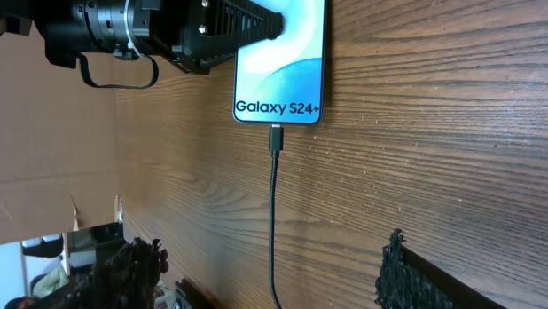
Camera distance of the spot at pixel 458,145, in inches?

Approx. 7.4in.

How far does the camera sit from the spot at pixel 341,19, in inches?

Approx. 9.6in.

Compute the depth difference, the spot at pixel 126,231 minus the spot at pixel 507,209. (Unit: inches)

Approx. 24.9in.

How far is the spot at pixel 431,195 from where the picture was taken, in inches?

Approx. 8.0in.

